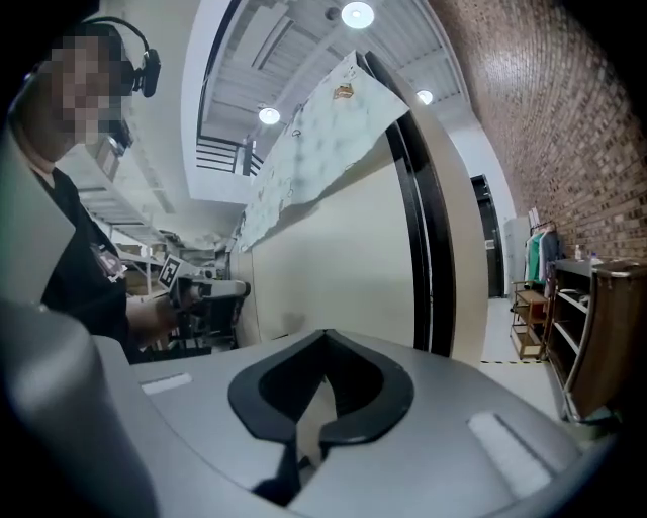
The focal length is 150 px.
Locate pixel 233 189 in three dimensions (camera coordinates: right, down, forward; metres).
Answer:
(-1.680, -1.252, 2.450)

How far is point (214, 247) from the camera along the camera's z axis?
2.841 meters

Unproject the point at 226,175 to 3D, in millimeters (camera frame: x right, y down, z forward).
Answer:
(-1822, -1540, 2389)

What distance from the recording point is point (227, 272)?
2.133 meters

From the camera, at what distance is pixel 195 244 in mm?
2637

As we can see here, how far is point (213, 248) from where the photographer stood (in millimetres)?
2830

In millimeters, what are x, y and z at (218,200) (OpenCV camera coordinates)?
(-1855, -997, 2298)

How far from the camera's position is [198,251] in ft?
9.079

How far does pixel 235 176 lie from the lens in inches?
97.73

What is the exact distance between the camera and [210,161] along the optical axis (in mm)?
2520

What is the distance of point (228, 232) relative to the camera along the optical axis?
3146mm

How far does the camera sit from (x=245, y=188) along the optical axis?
8.485 feet
